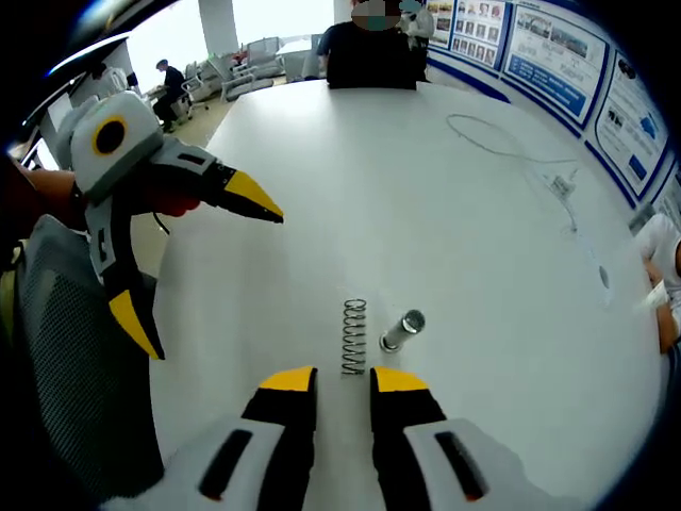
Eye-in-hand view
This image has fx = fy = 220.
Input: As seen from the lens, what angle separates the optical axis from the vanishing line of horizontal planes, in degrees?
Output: around 59°
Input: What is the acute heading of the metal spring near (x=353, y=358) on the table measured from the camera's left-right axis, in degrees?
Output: around 87°
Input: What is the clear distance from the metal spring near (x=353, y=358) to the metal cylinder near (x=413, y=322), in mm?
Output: around 10 mm
